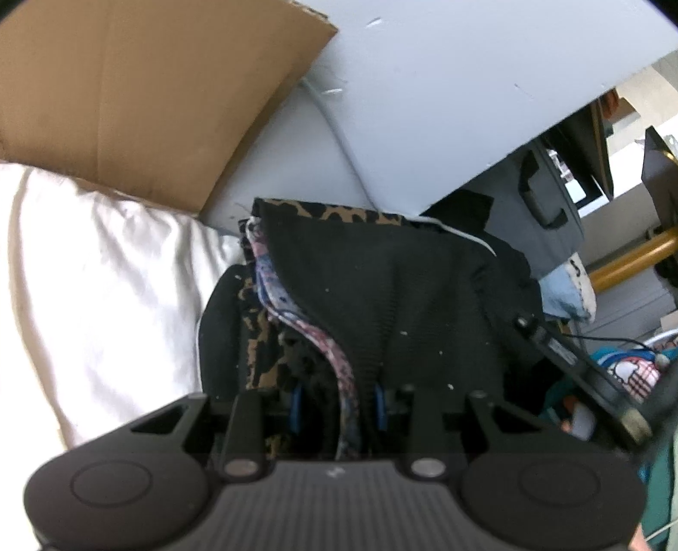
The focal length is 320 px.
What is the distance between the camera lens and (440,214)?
482 millimetres

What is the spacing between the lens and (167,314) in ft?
0.66

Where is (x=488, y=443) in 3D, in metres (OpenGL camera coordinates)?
(0.037, -0.041, -0.064)

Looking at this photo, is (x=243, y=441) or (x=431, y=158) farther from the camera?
(x=431, y=158)

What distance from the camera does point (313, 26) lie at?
0.12 metres

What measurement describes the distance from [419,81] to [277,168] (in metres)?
0.14

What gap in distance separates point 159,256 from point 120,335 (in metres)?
0.07

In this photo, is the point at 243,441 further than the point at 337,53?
No

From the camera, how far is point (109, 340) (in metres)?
0.17

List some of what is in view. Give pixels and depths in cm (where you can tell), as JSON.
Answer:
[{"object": "white pillow", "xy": [101, 275], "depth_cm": 17.7}, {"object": "black ribbed knit", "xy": [407, 297]}]

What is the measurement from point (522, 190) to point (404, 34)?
44.0 centimetres

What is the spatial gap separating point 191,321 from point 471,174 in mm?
290

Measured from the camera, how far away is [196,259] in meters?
0.24

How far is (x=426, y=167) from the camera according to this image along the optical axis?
0.28 metres

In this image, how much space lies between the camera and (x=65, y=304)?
0.16 metres

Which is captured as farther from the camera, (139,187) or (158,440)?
(139,187)

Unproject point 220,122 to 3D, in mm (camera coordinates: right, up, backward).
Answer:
(-74, 98, -175)

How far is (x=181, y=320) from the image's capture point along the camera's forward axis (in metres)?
0.21
